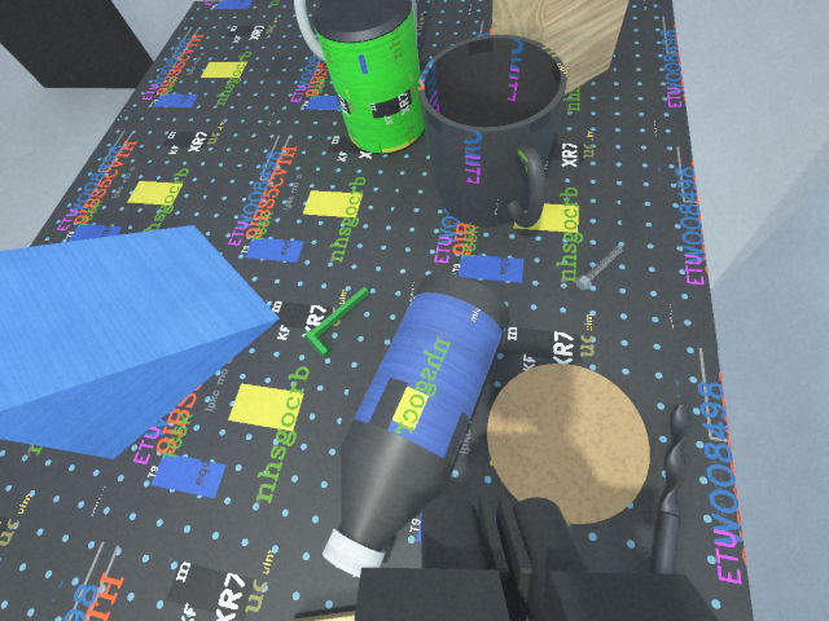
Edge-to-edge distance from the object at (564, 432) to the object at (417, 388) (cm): 1.7 cm
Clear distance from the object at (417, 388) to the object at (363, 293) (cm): 4.9 cm
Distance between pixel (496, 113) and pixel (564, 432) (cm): 24.7 cm
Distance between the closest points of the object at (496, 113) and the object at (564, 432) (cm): 9.6 cm
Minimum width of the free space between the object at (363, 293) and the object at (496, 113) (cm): 9.4 cm
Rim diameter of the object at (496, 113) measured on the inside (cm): 8.6 cm
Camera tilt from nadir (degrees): 27 degrees
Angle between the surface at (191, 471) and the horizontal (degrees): 0 degrees
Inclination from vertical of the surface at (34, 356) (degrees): 54 degrees
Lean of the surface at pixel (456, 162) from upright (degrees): 2 degrees
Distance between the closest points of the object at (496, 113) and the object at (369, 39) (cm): 3.8 cm
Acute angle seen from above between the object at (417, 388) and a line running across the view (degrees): 66 degrees
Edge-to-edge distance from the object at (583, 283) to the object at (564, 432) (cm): 5.8 cm
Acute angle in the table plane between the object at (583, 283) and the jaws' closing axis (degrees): 43 degrees
